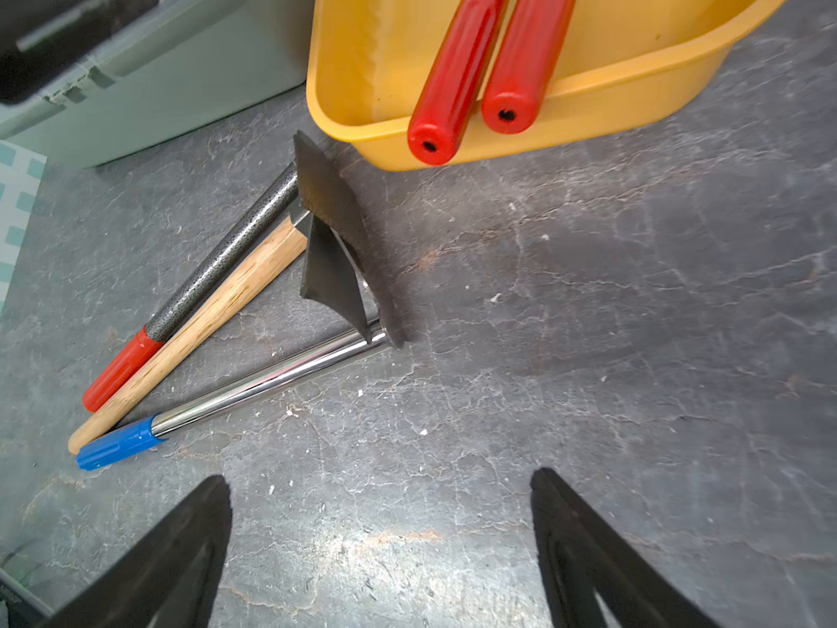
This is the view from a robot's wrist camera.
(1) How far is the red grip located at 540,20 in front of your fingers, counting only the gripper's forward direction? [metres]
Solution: 0.131 m
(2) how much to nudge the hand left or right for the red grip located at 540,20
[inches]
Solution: right: 2.8 in
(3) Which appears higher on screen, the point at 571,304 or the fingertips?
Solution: the point at 571,304
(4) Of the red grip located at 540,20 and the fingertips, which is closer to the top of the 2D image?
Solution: the red grip located at 540,20
